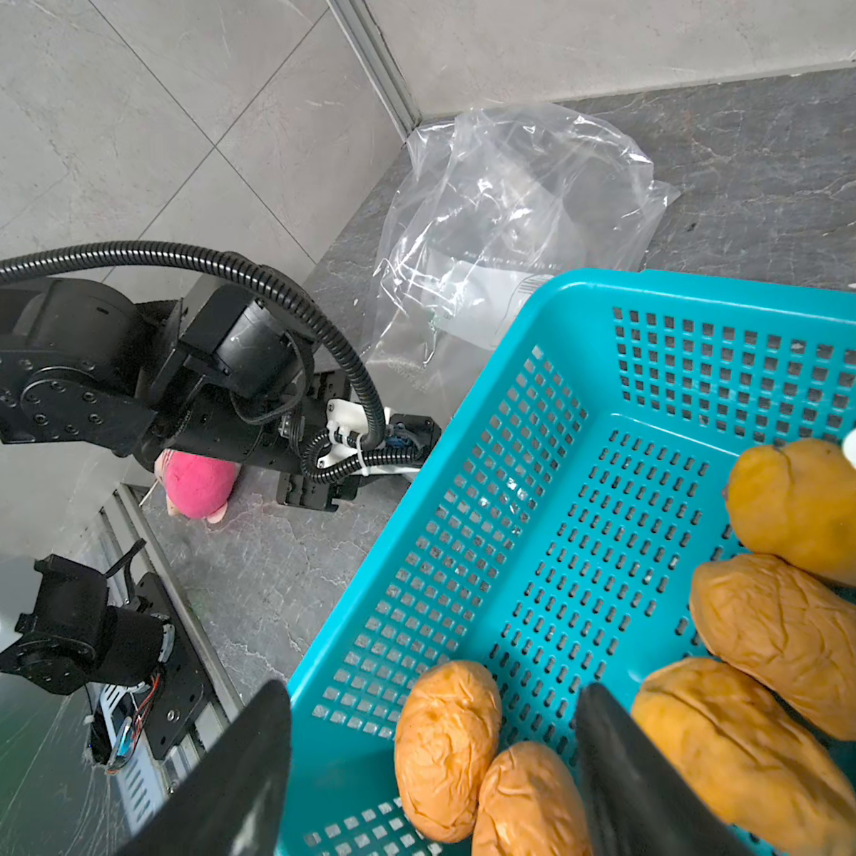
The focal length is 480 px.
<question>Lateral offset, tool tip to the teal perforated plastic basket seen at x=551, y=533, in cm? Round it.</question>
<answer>8 centimetres to the right</answer>
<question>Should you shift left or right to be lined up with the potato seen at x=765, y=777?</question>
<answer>right</answer>
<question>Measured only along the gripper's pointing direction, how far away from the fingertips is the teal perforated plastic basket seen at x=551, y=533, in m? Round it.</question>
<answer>0.21 metres</answer>
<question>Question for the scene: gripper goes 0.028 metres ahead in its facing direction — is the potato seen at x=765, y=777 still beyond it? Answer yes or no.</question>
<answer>yes</answer>
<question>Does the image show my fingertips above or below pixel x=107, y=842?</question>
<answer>above</answer>
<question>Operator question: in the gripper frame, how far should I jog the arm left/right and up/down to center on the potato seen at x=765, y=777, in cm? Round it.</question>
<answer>13 centimetres to the right, 11 centimetres down</answer>
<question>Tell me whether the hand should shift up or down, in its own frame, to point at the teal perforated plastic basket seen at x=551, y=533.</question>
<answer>down</answer>
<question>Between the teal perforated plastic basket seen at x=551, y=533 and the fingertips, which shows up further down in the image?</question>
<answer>the fingertips</answer>
